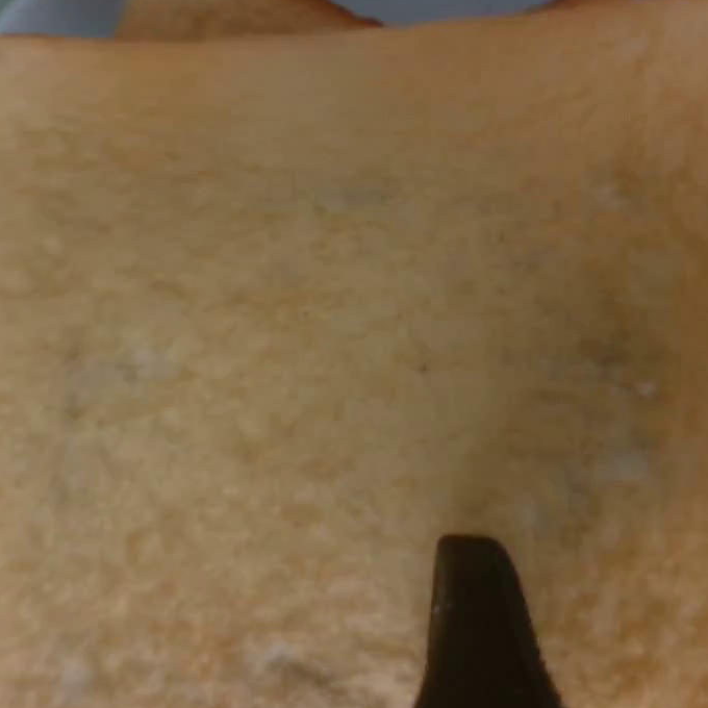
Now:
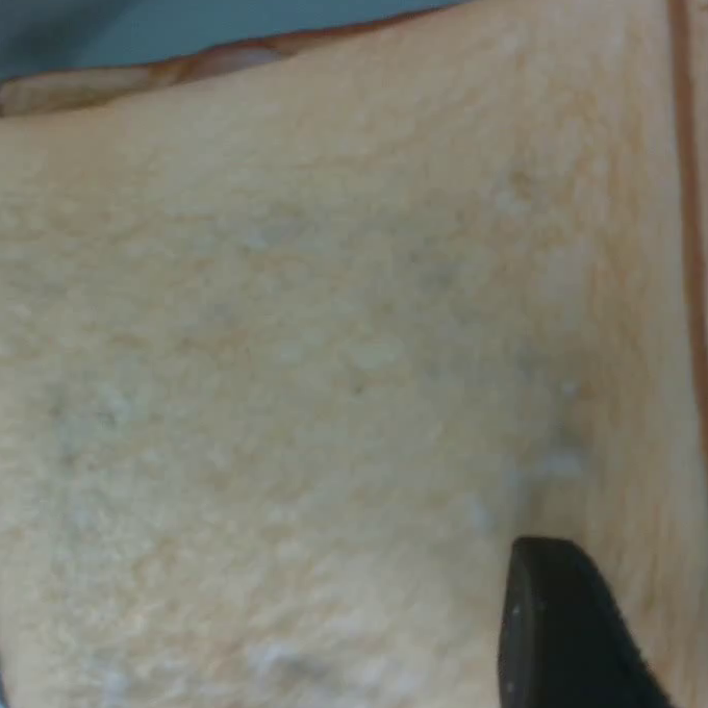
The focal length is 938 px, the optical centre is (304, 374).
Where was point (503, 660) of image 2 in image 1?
on the gripper
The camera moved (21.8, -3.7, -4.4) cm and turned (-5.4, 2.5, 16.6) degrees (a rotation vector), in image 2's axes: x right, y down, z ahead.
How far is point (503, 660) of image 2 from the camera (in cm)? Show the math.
In image 1: it moves with the camera, so can't triangulate
Estimated depth ~ 11.5 cm
